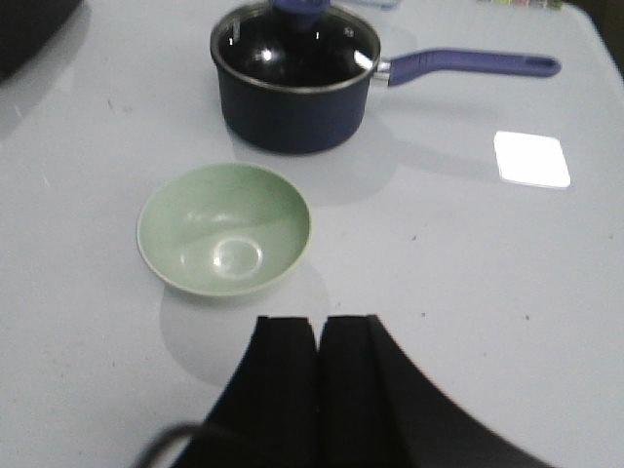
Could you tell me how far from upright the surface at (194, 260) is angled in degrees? 88
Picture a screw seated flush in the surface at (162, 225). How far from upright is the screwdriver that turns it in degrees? 79
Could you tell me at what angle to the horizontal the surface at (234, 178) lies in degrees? 77
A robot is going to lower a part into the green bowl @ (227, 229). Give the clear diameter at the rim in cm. 12.3
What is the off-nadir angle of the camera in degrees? 37
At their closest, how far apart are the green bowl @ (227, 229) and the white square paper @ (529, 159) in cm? 23.3
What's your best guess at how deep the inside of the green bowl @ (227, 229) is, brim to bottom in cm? 4.9
